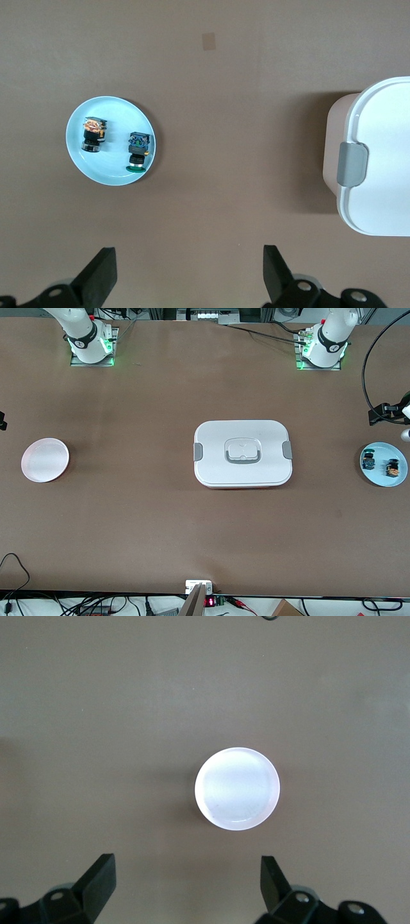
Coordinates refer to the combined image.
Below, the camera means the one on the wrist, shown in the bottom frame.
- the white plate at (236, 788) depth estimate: 55.2 centimetres.
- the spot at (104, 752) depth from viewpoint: 54.1 centimetres.
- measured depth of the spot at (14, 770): 54.4 centimetres.
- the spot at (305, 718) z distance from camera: 53.6 centimetres.
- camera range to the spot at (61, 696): 52.2 centimetres.
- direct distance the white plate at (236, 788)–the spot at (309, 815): 18.1 centimetres.
